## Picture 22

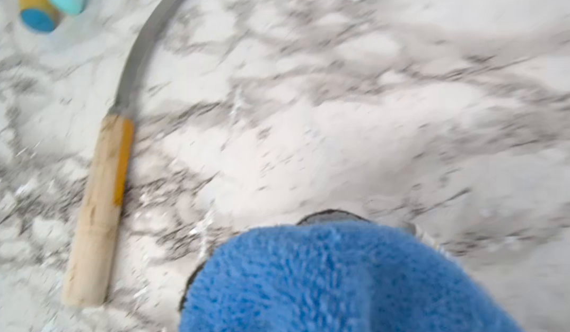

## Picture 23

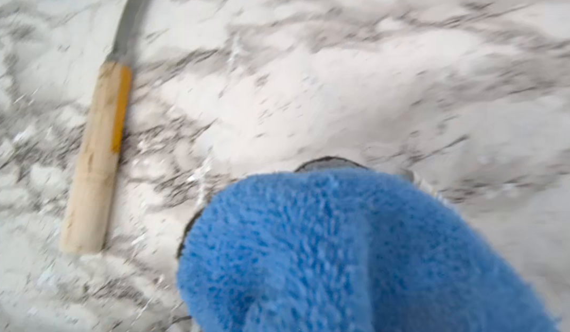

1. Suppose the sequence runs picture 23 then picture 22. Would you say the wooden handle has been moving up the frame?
no
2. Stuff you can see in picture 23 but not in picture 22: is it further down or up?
down
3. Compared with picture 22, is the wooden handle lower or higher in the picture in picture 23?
higher
